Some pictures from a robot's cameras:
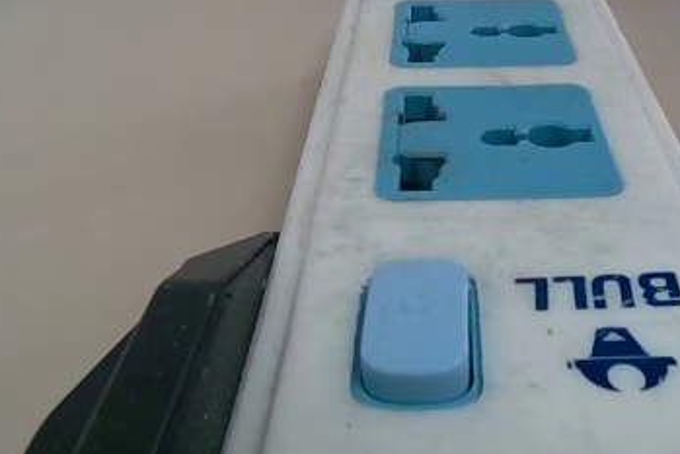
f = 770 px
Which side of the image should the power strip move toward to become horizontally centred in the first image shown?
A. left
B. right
A.

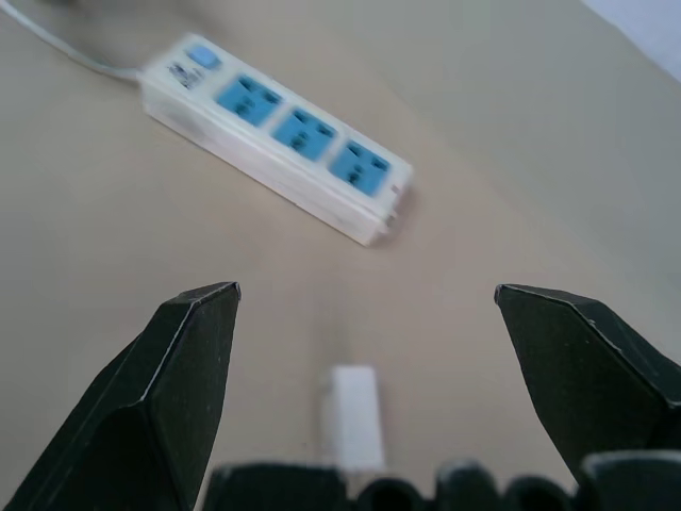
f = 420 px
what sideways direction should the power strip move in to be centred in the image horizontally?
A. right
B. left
A.

